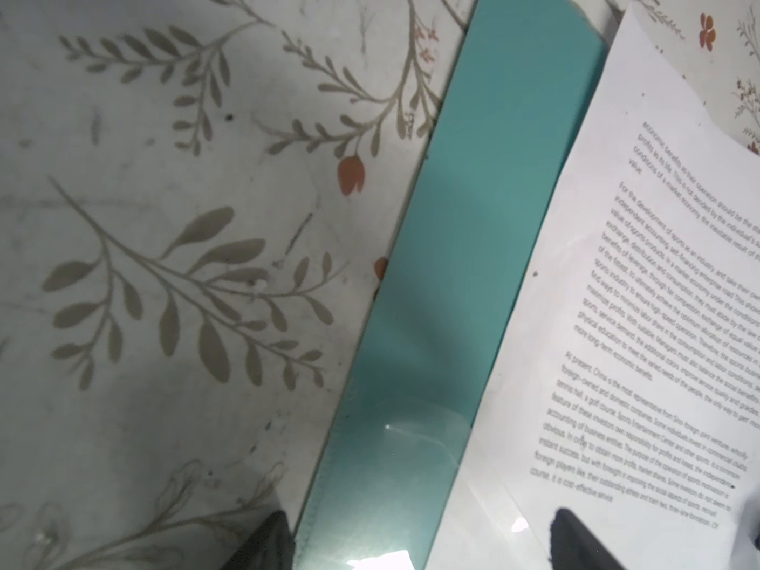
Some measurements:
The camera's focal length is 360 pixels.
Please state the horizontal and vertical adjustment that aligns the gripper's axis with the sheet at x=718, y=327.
Right 15.6 cm and up 0.3 cm.
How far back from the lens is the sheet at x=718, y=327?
About 18.6 cm.
